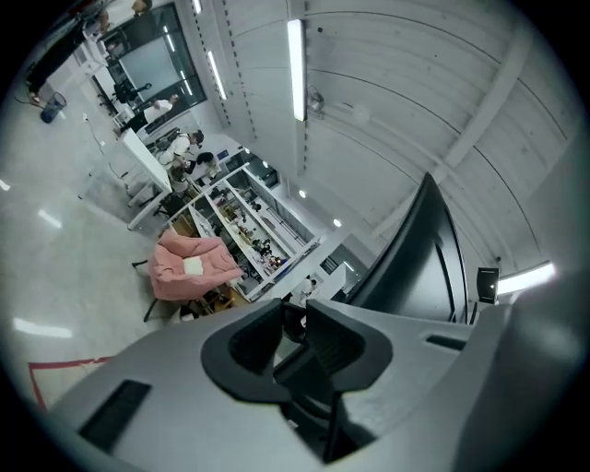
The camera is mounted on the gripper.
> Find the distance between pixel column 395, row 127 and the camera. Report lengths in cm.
104.4 centimeters.
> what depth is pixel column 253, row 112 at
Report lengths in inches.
102.8 inches.
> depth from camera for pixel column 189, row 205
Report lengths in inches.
86.0 inches.
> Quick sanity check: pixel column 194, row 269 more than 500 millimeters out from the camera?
Yep.
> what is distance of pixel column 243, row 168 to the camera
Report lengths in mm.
2436 millimeters.
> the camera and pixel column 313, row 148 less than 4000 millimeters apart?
Yep.
